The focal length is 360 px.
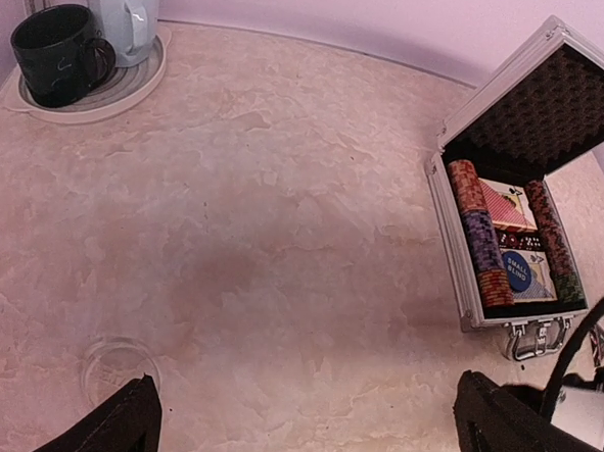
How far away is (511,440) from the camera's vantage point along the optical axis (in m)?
0.06

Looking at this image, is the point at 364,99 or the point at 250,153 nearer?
the point at 250,153

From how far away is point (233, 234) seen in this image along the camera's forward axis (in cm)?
31.4

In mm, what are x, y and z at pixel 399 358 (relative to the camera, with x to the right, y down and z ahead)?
(85, 117, 296)

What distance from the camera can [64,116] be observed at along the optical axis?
30.4 centimetres

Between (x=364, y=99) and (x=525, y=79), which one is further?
(x=364, y=99)

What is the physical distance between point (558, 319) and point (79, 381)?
1.569ft

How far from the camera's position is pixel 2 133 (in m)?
0.29

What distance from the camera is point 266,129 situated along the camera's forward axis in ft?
1.26

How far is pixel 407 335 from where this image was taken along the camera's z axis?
309 mm

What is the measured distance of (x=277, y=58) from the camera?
456 millimetres

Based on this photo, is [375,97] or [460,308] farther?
[375,97]

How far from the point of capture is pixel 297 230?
1.090 feet

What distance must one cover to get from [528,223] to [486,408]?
403 mm

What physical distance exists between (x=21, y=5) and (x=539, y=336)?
81.7cm

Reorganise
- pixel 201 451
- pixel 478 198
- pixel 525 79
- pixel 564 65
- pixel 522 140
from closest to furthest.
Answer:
pixel 201 451
pixel 564 65
pixel 525 79
pixel 478 198
pixel 522 140

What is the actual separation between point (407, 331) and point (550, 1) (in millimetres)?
578

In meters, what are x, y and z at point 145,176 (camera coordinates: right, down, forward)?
(-0.148, -0.047, 0.317)

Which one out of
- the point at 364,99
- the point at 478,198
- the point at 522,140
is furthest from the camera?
the point at 364,99

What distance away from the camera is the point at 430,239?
370 mm

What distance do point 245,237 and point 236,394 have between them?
5.30 inches

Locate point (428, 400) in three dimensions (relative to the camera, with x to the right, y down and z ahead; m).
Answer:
(0.112, 0.155, 0.282)

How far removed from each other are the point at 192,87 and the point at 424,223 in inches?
12.10
